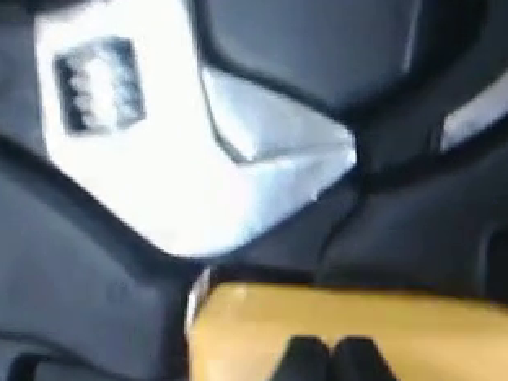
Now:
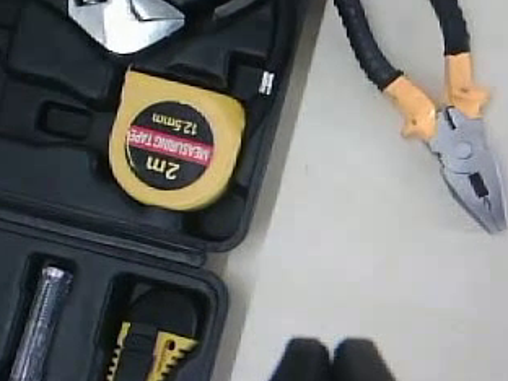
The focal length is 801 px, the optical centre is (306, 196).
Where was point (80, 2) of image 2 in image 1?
[77, 125]
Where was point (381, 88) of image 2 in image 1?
out of view
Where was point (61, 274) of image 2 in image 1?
out of view
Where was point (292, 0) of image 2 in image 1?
out of view
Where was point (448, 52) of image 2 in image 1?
out of view
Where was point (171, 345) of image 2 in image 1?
out of view
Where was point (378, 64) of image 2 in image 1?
out of view
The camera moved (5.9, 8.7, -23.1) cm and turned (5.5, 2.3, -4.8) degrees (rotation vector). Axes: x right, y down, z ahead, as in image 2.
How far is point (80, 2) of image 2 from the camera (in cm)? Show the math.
Match in image 1: (77, 125)
Lens distortion: small
Corrected for the turn = (77, 125) rotated by (-5.5, -2.3, 4.8) degrees = (47, 181)
Shift in y = 181 − 2 = 179 px
Pixels from centre = 181 − 196 = -15 px
Depth = (focal length × move down − pixels from centre × move ahead) / shift = (801 × 8.7 − (-15) × (-23.1)) / 179 = (6968.7 − 346.5) / 179 = 6622.2 / 179 = 37.0 cm
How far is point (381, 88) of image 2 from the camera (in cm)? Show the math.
Match in image 1: out of view, so can't triangulate
Estimated depth ≈ 37.9 cm
